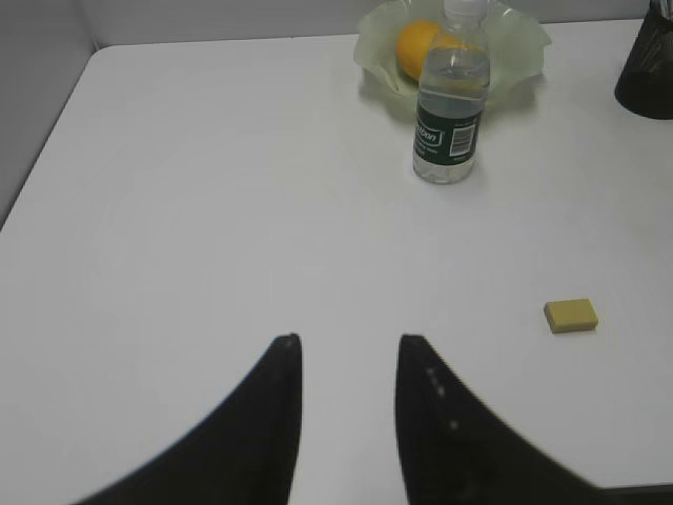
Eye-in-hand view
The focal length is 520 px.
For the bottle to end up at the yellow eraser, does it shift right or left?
right

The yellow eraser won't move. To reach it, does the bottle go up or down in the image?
down

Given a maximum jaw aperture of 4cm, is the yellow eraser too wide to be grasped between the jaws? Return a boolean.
false

